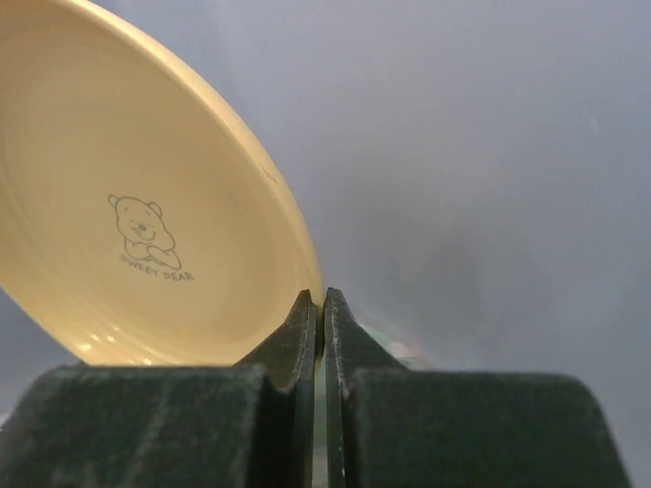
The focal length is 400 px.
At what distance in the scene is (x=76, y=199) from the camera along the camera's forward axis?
0.184 metres

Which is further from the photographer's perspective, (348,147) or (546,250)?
(348,147)

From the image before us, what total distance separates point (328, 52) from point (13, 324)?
546 millimetres

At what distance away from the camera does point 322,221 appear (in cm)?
37.1

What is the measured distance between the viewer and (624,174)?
19.7 centimetres

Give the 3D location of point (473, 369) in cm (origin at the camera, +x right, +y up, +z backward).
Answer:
(11.4, -9.4, -30.7)

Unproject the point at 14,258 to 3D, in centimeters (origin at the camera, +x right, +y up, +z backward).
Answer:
(-16.5, -0.5, -20.9)

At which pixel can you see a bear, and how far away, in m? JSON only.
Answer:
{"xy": [143, 233], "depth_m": 0.181}

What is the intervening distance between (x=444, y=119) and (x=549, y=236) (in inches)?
3.75

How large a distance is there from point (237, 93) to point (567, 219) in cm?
29.9

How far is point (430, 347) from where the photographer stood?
1.094 feet

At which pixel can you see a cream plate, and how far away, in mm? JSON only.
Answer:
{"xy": [132, 202], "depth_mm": 172}

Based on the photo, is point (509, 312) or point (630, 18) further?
point (509, 312)

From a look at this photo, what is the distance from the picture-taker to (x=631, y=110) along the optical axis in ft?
0.613

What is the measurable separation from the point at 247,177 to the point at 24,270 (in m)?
0.161

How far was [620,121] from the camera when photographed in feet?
0.626

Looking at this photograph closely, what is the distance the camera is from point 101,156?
0.162 metres

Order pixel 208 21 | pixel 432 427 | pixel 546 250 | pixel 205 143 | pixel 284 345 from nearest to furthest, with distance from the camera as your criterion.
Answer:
pixel 432 427
pixel 284 345
pixel 205 143
pixel 546 250
pixel 208 21

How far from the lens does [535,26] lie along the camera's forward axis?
7.98 inches
